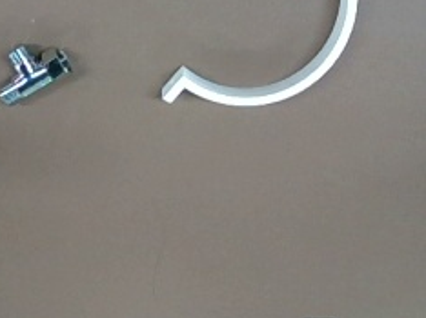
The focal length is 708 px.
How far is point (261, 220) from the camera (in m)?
0.574
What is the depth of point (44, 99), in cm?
55.6
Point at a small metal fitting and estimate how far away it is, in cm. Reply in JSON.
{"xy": [33, 72], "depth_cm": 53.3}
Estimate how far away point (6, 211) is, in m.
0.578
